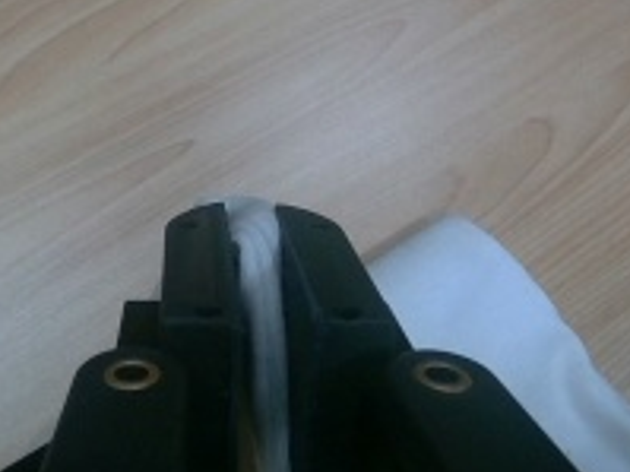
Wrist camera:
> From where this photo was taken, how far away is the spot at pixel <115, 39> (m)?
Depth: 0.253 m.
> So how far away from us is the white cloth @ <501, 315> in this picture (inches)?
Maybe 8.9 in.
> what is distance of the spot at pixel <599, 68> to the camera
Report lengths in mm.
I'd say 284 mm.
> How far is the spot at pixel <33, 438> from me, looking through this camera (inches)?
Depth: 7.8 in.
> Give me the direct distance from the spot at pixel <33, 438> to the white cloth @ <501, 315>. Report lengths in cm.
14.8 cm
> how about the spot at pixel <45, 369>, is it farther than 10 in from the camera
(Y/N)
N
